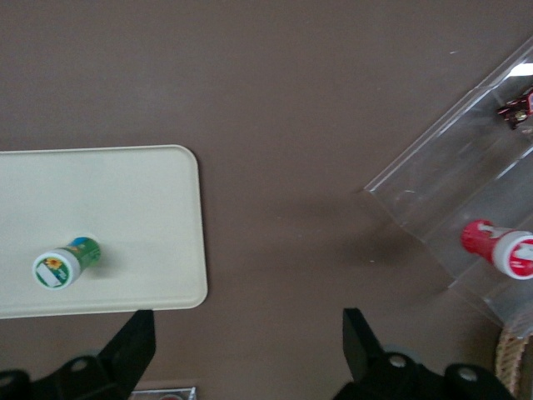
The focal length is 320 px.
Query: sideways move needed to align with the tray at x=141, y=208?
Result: left: 0.195 m
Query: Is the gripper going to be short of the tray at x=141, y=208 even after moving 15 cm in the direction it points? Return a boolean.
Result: true
